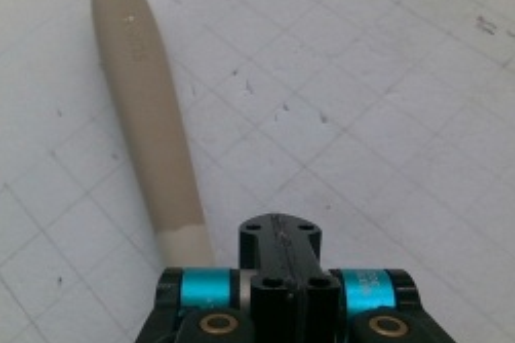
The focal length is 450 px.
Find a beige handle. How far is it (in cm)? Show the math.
Position in the image: (128, 31)
Edges: (123, 133), (180, 118)
Size in pixels = sqrt((180 - 123)**2 + (133 - 118)**2) = 59 px
Actual size ~ 2.1 cm
Depth = focal length * actual size / size in pixels = 450 * 2.1 / 59 = 16.0 cm
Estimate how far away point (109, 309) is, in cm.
13.9
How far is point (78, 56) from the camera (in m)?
0.18
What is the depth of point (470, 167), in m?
0.14
